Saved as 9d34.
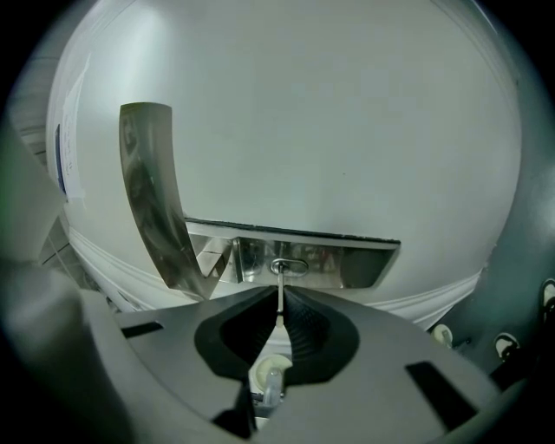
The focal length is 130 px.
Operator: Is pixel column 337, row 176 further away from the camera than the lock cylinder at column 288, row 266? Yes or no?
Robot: no
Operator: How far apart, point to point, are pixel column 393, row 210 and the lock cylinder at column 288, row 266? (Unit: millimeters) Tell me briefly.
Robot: About 118 mm.
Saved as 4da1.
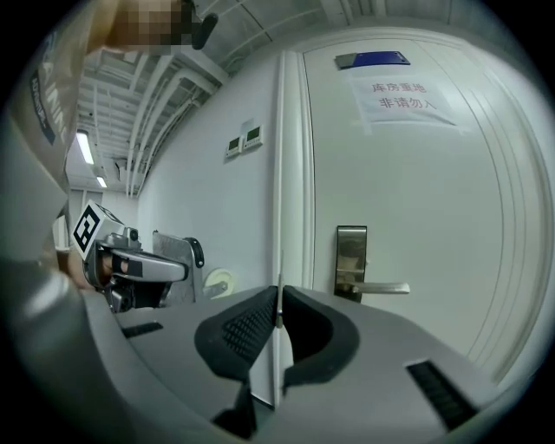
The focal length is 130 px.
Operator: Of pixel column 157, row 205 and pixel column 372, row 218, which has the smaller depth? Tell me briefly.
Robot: Should be pixel column 372, row 218.
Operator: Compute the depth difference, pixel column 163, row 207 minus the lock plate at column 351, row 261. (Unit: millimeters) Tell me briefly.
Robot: 855 mm farther.
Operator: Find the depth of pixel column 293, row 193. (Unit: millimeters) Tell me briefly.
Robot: Looks like 362 mm.
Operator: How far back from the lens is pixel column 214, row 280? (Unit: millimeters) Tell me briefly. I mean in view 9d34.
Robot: Around 113 mm.
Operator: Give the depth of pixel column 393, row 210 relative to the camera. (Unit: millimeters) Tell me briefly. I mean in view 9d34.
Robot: 104 mm from the camera.
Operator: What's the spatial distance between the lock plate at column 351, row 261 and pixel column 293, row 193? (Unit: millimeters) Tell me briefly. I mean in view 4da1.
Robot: Best guess: 235 mm.
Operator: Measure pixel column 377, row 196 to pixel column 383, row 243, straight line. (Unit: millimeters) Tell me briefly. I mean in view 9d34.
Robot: Best guess: 51 mm.
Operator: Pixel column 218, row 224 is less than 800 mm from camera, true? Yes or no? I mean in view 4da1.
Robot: yes
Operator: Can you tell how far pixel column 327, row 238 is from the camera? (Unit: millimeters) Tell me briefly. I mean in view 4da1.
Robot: Roughly 324 mm from the viewpoint.
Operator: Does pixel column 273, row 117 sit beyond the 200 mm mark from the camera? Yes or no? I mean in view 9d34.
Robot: no
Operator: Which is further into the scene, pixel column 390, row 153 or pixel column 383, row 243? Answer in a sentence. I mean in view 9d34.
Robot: Pixel column 383, row 243 is deeper.
